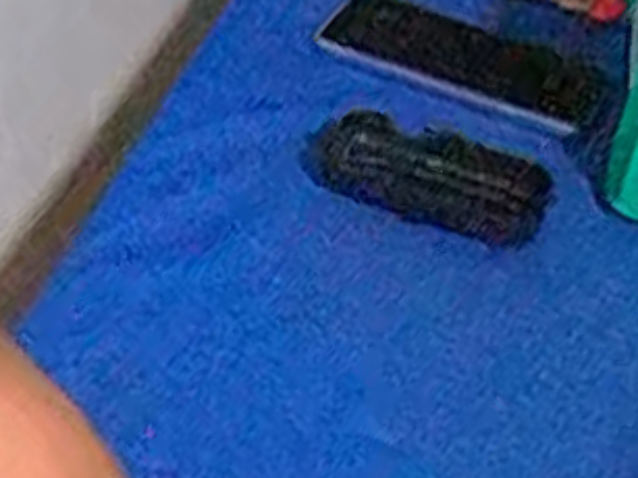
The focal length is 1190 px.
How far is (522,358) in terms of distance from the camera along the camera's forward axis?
57.1cm

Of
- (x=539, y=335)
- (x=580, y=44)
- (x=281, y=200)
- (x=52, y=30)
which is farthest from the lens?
(x=52, y=30)

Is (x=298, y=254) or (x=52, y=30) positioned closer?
(x=298, y=254)

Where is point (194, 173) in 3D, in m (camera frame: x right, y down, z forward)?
(-0.071, -0.037, 0.672)

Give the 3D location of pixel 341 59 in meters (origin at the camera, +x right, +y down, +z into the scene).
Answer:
(0.013, -0.102, 0.669)

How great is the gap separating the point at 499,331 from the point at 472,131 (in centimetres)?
11.4

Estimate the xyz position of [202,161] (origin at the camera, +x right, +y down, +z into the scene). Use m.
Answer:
(-0.066, -0.044, 0.674)

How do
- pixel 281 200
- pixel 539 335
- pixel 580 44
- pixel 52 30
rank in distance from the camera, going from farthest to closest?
pixel 52 30
pixel 580 44
pixel 281 200
pixel 539 335

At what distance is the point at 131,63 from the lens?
138.9 cm

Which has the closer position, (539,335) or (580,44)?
(539,335)

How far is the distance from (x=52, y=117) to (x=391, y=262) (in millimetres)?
871

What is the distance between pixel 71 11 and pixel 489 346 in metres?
0.976

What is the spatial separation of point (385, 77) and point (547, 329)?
6.73 inches

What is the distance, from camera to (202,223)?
2.165 feet

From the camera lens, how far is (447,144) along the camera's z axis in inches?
24.25

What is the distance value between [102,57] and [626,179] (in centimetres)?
87.2

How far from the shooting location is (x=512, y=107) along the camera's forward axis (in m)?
0.636

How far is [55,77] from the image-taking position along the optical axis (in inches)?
55.53

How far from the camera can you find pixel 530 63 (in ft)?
2.577

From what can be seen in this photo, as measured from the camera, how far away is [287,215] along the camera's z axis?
64.0 cm

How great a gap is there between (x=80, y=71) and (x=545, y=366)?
0.959m

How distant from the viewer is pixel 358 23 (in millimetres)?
829

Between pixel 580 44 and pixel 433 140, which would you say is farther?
pixel 580 44
